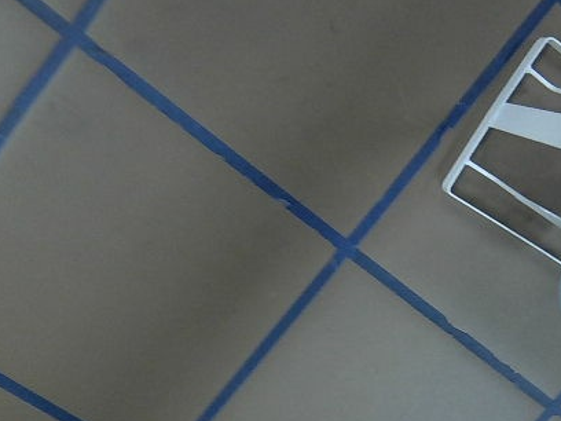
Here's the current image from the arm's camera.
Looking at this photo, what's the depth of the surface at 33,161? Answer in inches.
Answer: roughly 17.9in
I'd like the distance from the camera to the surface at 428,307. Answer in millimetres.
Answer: roughly 502mm
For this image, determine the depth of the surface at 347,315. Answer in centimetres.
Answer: roughly 50.0cm
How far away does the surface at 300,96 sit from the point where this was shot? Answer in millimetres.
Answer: roughly 459mm
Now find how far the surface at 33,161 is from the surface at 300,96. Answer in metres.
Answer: roughly 0.189m
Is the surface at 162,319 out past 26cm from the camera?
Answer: yes
